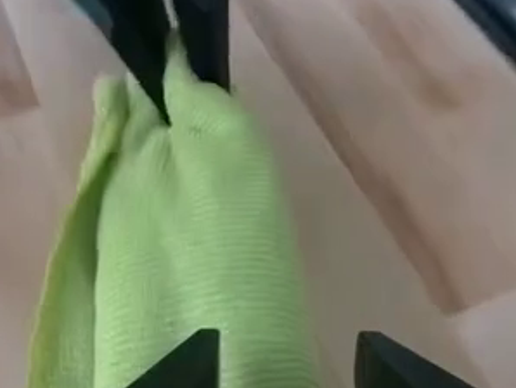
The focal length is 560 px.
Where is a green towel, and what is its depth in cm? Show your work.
Pixel: (175, 255)
Opposite edges: (32, 351), (302, 297)
Size in pixels = sqrt((302 - 32)**2 + (351 - 297)**2) = 275 px
Real size ~ 7.3 cm
Depth = focal length * real size / size in pixels = 560 * 7.3 / 275 = 14.9 cm
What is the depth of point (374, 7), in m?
0.241
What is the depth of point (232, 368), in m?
0.135
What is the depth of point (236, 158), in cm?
16.5
